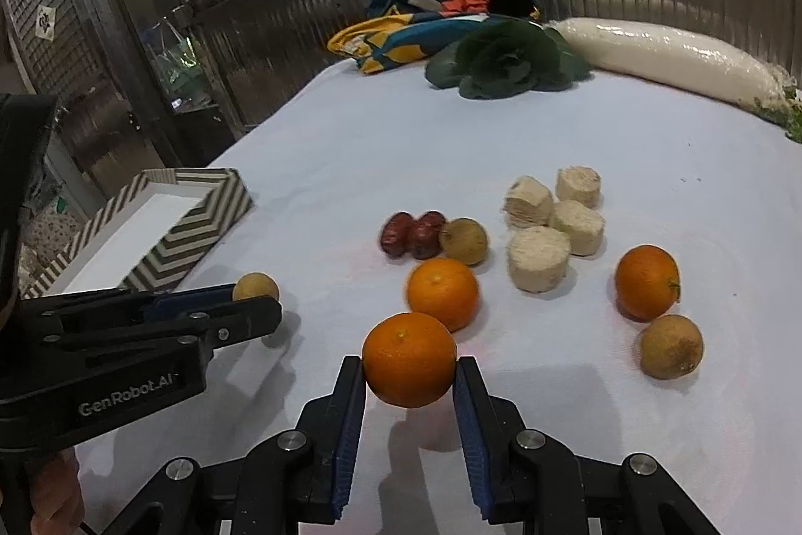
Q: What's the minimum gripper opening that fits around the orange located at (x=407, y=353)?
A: Maybe 3.0 cm.
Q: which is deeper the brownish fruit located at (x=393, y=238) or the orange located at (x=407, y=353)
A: It's the brownish fruit.
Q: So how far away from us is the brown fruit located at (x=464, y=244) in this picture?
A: The brown fruit located at (x=464, y=244) sits about 18.6 cm away.
